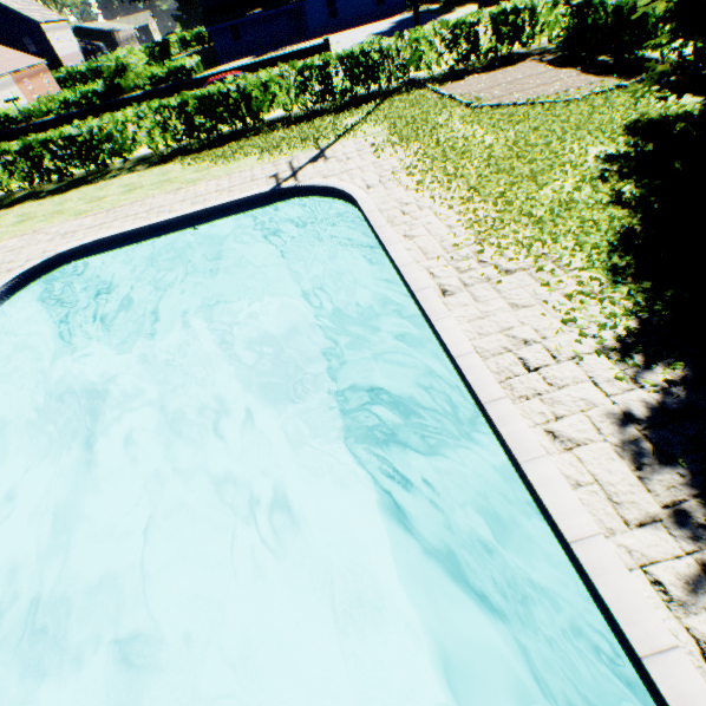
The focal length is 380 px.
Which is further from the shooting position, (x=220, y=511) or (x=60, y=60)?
(x=60, y=60)

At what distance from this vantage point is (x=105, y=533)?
721cm

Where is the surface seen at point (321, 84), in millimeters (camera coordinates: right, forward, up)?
(-1321, 15950, 11230)

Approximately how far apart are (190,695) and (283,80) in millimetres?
19004

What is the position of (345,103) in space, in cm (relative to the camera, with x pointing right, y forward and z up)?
(-35, 1664, 1089)

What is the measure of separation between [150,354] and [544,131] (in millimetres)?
12903

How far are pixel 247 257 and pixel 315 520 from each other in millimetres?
8745

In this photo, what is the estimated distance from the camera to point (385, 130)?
13.0 metres

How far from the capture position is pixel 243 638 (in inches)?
215

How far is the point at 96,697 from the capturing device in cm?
528

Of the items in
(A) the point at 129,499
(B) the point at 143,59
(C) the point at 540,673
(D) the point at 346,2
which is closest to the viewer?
(C) the point at 540,673

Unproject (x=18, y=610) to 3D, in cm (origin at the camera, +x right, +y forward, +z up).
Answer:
(-578, 641, -446)

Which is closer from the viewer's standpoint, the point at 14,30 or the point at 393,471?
the point at 393,471

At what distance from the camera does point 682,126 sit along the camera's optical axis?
882cm

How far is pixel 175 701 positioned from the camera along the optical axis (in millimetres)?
5066

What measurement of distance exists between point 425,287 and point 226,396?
577cm

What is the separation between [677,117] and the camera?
9169 millimetres

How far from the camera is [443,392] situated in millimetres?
6633

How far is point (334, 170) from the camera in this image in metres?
11.2

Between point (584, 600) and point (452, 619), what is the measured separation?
88.5 inches

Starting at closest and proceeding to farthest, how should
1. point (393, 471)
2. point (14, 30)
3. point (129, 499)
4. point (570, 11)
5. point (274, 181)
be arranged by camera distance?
1. point (393, 471)
2. point (129, 499)
3. point (274, 181)
4. point (570, 11)
5. point (14, 30)

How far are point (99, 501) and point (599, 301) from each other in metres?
9.89
